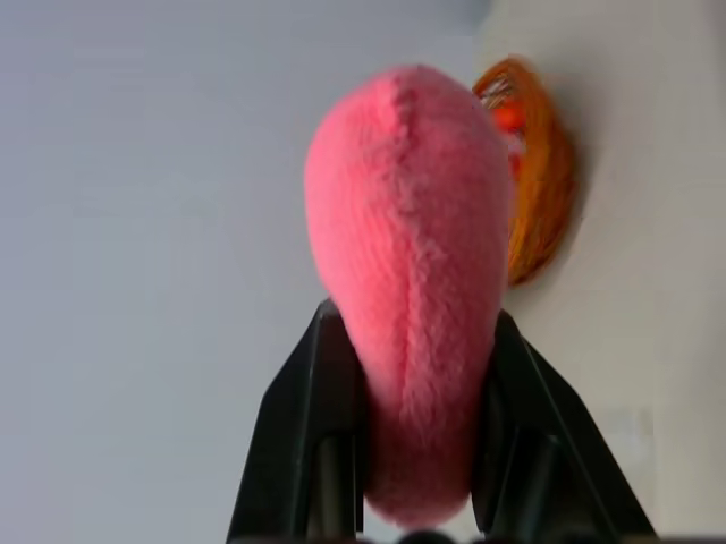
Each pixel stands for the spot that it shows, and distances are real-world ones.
[request] distance the spot at pixel (390, 431) and the spot at pixel (404, 351)
[reply] About 0.5 inches apart.
[request] Let me check the distance from the spot at pixel (462, 213) to the toy seen at (411, 283).
[reply] That's roughly 0.5 inches.
[request] How far is the spot at pixel (404, 351) from me, looking through this camera?
[reply] 2.5 inches, roughly.
[request] How far off is the spot at pixel (371, 154) from the spot at pixel (302, 340)?
[reply] About 1.2 inches.
[request] Depth of the toy seen at (411, 283) from the viewer?
[reply] The camera is 2.4 inches from the toy seen at (411, 283).
